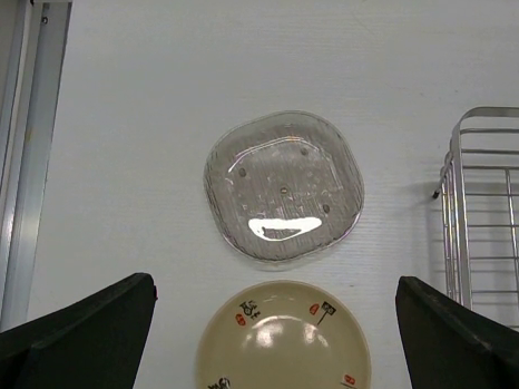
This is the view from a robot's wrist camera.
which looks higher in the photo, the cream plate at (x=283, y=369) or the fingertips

The fingertips

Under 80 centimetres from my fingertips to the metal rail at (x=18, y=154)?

Yes

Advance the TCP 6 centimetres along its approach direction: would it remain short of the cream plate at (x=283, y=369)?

Yes

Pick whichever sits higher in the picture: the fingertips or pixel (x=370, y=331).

The fingertips

